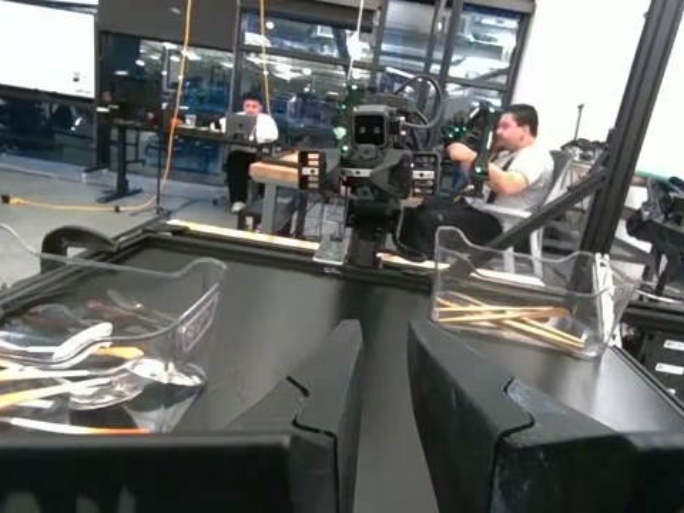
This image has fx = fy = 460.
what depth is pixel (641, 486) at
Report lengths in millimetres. 36 millimetres
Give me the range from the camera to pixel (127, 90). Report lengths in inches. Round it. 144 inches
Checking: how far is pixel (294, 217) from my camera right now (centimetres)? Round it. 305 centimetres
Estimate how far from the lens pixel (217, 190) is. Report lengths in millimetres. 4524 millimetres
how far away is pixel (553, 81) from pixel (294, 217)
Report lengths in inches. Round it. 106 inches
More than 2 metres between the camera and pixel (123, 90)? Yes
